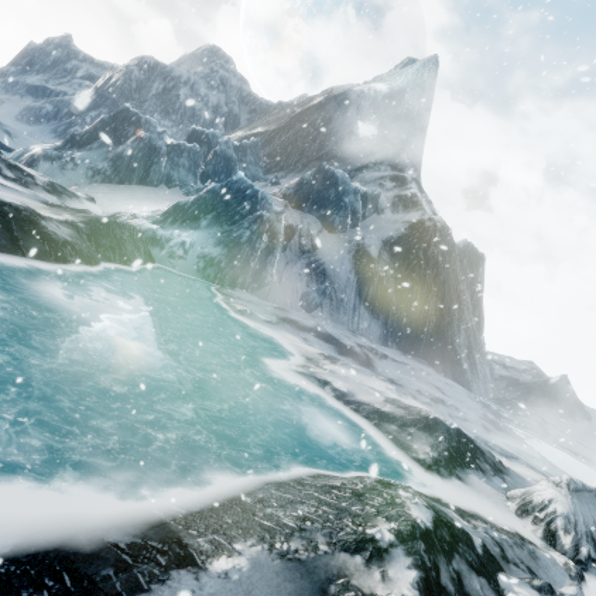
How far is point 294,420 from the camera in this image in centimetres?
1019

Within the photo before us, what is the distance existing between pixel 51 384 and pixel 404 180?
38.9 m

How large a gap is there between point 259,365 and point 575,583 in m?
8.49

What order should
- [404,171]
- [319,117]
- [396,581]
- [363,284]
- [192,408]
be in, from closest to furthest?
[396,581], [192,408], [363,284], [404,171], [319,117]

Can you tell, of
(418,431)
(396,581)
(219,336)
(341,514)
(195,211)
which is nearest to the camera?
(396,581)

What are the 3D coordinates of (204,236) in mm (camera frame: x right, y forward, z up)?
(-4866, 24666, 3315)

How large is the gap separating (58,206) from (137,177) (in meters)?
16.3

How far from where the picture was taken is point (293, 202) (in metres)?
32.7

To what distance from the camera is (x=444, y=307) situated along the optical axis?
3158 centimetres

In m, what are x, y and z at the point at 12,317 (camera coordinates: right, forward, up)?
(-5.08, 8.72, -0.33)

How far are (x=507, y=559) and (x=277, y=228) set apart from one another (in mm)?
22438

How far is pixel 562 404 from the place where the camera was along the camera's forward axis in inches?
1369

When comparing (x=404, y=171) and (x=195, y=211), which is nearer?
(x=195, y=211)

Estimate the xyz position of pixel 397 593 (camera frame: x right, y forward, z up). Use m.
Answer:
(1.00, 4.45, -2.92)

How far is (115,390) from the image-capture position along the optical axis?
7.90m

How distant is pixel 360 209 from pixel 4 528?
31.9m

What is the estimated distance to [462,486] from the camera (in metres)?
10.0

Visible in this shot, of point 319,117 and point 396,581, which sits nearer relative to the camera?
point 396,581

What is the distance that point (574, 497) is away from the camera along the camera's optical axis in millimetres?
9920

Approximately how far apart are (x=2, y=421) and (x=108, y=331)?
15.9ft

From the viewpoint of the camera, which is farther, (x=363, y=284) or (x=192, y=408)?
(x=363, y=284)

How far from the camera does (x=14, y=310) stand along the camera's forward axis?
9068 millimetres

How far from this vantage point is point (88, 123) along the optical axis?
2833 inches
